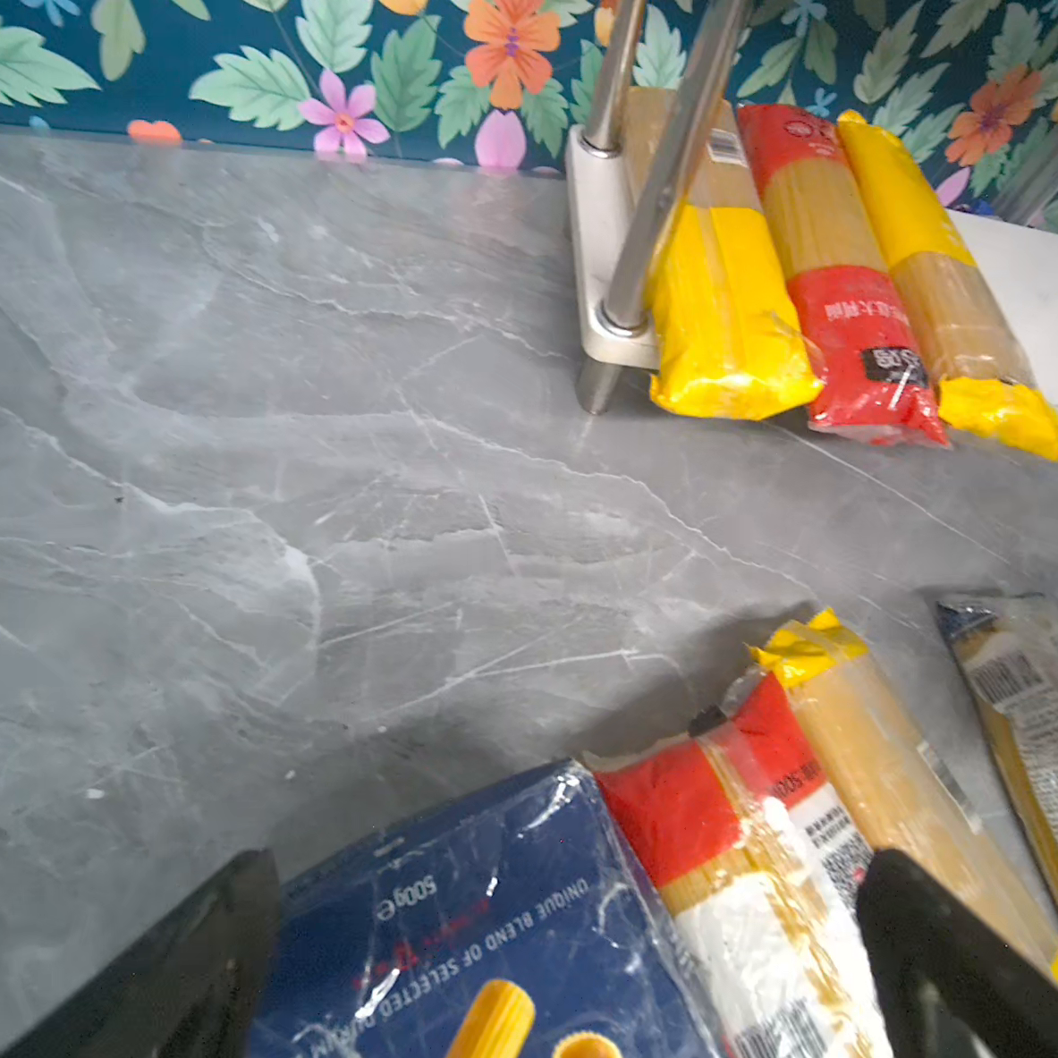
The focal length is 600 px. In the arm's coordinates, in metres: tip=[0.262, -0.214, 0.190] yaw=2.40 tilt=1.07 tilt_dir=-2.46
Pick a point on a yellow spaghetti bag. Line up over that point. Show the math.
Yellow spaghetti bag: at (994, 404)
Going straight down, the gripper lands at: (488, 918)
Error right in the picture ≈ 0.257 m
Error up in the picture ≈ 0.230 m
Picture right, in the arm's axes = (cos(yaw), sin(yaw)) = (cos(2.40), sin(2.40)) = (-0.737, 0.675)
Picture up, in the arm's axes = (-sin(yaw), cos(yaw)) = (-0.675, -0.737)
Move = error right × picture right + error up × picture up = 0.257 × (-0.737, 0.675) + 0.230 × (-0.675, -0.737) = (-0.345, 0.004) m
Goal = tip + move = (0.262, -0.214) + (-0.345, 0.004) = (-0.083, -0.210) m
Distance to move = √((-0.345)² + 0.004²) = 0.345 m
Lined up to begin with (within 0.02 m)? 0.345 ≥ 0.02, so no
